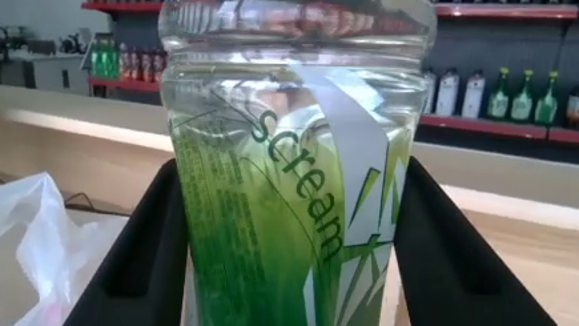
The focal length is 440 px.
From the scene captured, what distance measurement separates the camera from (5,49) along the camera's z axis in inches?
148.24

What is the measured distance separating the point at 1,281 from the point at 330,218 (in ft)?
1.545

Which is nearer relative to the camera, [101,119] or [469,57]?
[101,119]

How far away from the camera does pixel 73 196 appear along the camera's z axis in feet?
2.477

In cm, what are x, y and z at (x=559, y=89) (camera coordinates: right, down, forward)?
(104.1, -28.1, 178.0)

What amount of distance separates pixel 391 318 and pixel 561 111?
166.9cm

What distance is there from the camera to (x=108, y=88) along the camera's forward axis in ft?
8.246

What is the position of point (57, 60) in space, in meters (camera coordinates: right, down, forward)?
(-2.198, -0.972, 4.023)

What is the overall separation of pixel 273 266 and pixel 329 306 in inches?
0.57

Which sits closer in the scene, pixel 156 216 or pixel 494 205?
pixel 156 216

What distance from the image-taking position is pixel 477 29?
1.877m

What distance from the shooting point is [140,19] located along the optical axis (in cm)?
236.1

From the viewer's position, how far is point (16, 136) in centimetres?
76.6

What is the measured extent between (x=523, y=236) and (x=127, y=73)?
220.2cm

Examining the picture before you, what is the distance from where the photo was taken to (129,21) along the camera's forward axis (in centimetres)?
240.1

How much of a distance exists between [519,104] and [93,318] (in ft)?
6.342

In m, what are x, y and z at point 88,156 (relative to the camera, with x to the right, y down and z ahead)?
(-0.343, -0.011, 0.721)

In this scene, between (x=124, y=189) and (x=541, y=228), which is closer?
(x=541, y=228)

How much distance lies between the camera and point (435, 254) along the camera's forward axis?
92 mm

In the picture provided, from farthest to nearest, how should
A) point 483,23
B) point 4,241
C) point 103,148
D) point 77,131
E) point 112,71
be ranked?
point 112,71
point 483,23
point 103,148
point 77,131
point 4,241

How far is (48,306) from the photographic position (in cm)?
32.6

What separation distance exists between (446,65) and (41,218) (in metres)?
1.884

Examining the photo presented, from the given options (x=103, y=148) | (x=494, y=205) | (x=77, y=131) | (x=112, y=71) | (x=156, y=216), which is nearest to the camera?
(x=156, y=216)
